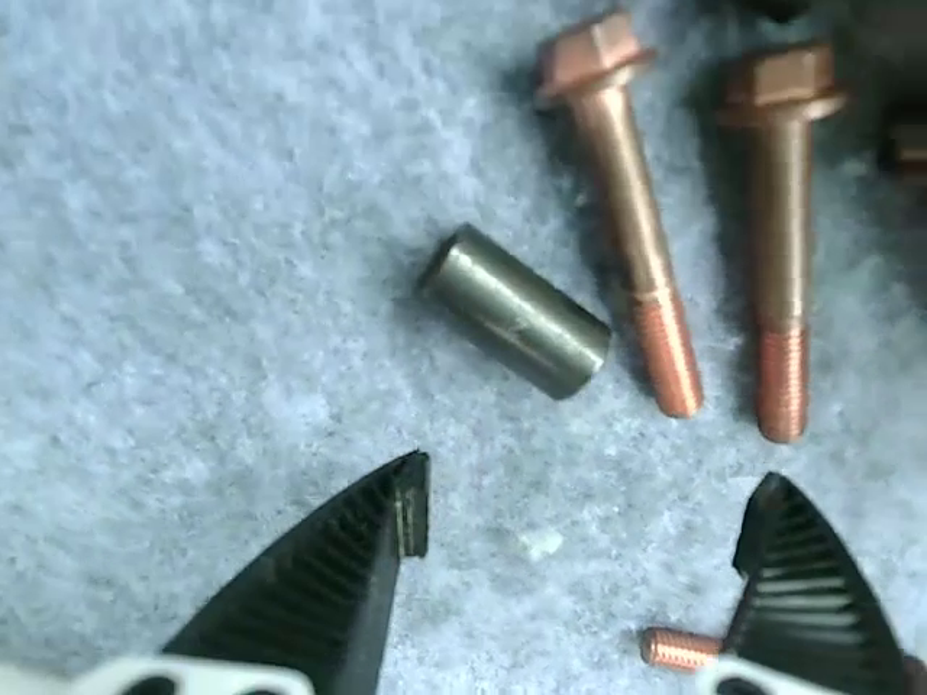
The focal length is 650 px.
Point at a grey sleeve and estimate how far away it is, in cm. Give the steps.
Location: (514, 310)
Edges: (489, 347), (541, 277)
Size in the image = sqrt((541 - 489)^2 + (347 - 277)^2) = 87 px
True size ≈ 1.6 cm
Distance = focal length * true size / size in the image = 650 * 1.6 / 87 = 12.0 cm
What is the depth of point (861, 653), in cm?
7.8
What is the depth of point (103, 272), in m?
0.13
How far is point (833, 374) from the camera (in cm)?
13.5
